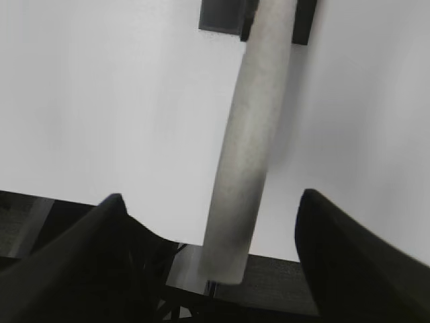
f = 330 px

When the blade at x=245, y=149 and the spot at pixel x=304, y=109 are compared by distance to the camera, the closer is the blade at x=245, y=149.
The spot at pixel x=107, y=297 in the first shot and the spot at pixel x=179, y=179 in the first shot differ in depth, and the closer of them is the spot at pixel x=107, y=297 in the first shot.
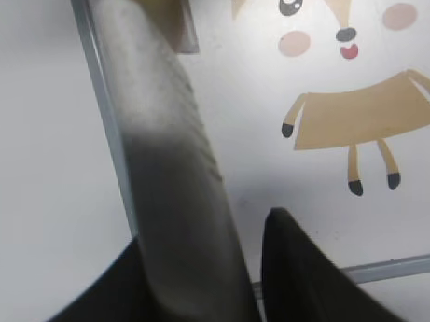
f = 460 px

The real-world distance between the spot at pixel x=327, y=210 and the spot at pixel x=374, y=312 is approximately 5.2 inches.
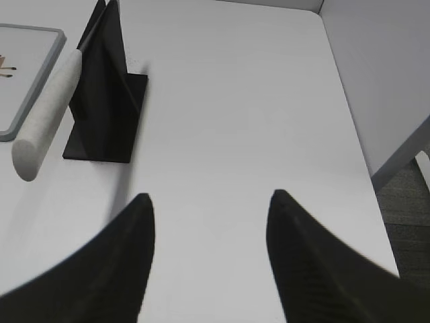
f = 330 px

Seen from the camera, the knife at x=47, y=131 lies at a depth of 9.6 inches.
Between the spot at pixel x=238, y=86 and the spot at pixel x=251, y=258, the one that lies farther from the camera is the spot at pixel x=238, y=86.
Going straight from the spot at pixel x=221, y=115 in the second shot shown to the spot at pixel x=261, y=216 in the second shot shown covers 1.9 inches.
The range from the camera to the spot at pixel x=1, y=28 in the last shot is 20.3 inches.
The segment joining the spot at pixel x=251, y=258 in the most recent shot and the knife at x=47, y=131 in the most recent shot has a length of 9.1 inches.
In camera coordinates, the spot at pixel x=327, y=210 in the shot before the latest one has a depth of 8.0 inches.
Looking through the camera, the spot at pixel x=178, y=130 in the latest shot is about 17.2 inches away.
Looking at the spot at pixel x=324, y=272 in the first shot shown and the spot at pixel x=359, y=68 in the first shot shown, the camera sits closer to the spot at pixel x=324, y=272 in the first shot shown.
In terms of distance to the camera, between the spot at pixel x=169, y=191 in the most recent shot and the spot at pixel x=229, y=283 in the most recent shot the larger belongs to the spot at pixel x=169, y=191 in the most recent shot.
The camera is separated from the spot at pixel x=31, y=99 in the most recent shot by 17.3 inches.
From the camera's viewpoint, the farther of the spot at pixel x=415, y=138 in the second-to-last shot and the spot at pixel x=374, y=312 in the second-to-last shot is the spot at pixel x=415, y=138 in the second-to-last shot.
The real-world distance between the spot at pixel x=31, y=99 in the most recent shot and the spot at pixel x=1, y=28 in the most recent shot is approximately 6.6 inches.
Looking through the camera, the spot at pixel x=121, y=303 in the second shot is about 3.0 inches away.
